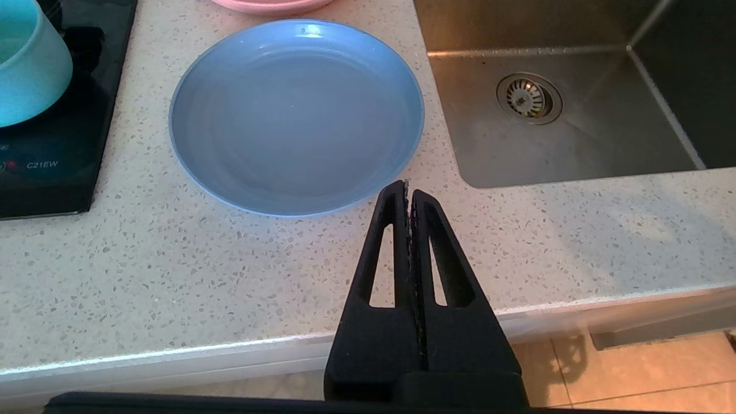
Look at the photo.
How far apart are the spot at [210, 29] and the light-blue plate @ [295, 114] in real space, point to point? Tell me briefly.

Just about 129 mm.

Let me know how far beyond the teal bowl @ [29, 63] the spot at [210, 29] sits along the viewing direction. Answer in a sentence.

The gap is 82 mm.

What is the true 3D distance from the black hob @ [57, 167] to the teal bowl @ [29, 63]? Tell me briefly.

~75 mm

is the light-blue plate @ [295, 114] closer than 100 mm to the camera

no

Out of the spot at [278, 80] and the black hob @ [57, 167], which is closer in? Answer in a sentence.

It's the black hob @ [57, 167].

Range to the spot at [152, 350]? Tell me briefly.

225 mm from the camera.

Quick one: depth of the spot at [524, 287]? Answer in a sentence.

I'd estimate 262 mm.

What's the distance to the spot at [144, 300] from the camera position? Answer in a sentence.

It's 236 mm away.

